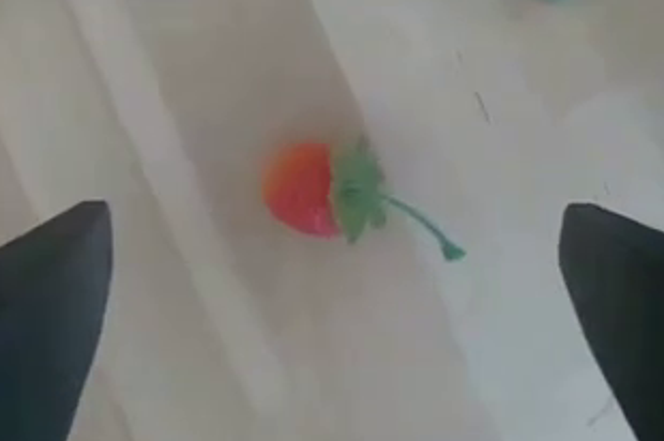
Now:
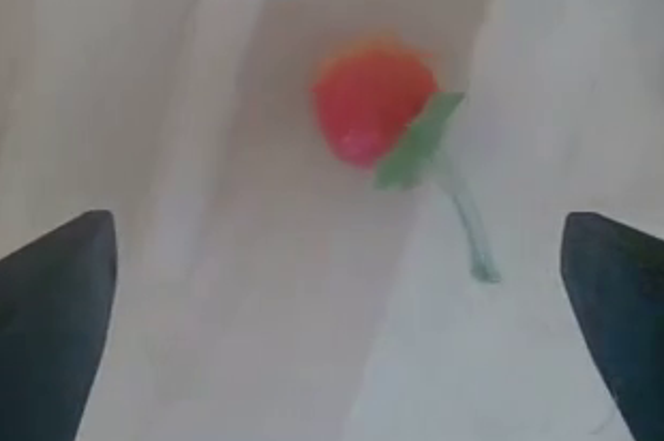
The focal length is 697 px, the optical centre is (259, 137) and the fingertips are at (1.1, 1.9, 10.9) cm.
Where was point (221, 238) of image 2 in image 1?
[292, 348]
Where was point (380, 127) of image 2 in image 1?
[320, 202]
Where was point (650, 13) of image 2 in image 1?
out of view
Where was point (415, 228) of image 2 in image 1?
[415, 249]
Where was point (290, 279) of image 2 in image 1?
[359, 344]
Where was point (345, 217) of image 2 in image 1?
[358, 276]
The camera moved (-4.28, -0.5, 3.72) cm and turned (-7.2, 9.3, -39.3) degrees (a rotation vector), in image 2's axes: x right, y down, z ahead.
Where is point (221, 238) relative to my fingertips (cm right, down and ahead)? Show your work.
In image 1: (292, 348)
Lens distortion: small
With the camera's turn undone = (292, 348) rotated by (7.2, -9.3, 39.3) degrees = (76, 201)
Shift in x = 76 - 221 = -145 px
Pixels from centre = 76 - 259 = -183 px
Depth = (focal length × move right - pixels from centre × move ahead) / shift = (697 × (-4.28) - (-183) × 3.72) / (-145) = (-2983.16 - (-680.76)) / (-145) = -2302.4 / (-145) = 15.9 cm
Right of the camera = (x - centre x) × depth / focal length = (221 - 259) × 15.9 / 697 = -0.9 cm
Down from the camera = (y - centre y) × depth / focal length = (238 - 137) × 15.9 / 697 = 2.3 cm
Offset = (right, down, depth) - fingertips = (-0.9, 2.3, 15.9) - (1.1, 1.9, 10.9) = (-2.0, 0.4, 5.0) cm
Would the fingertips close on that exact spot? no
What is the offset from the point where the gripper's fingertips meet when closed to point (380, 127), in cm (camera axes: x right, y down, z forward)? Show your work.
In image 1: (320, 202)
Lens distortion: small
With the camera's turn undone = (320, 202) rotated by (7.2, -9.3, 39.3) degrees = (189, 107)
Shift in x = 189 - 380 = -191 px
Pixels from centre = 189 - 259 = -70 px
Depth = (focal length × move right - pixels from centre × move ahead) / shift = (697 × (-4.28) - (-70) × 3.72) / (-191) = (-2983.16 - (-260.4)) / (-191) = -2722.76 / (-191) = 14.3 cm
Right of the camera = (x - centre x) × depth / focal length = (380 - 259) × 14.3 / 697 = 2.5 cm
Down from the camera = (y - centre y) × depth / focal length = (127 - 137) × 14.3 / 697 = -0.2 cm
Offset = (right, down, depth) - fingertips = (2.5, -0.2, 14.3) - (1.1, 1.9, 10.9) = (1.4, -2.1, 3.4) cm
Would the fingertips close on that exact spot? no
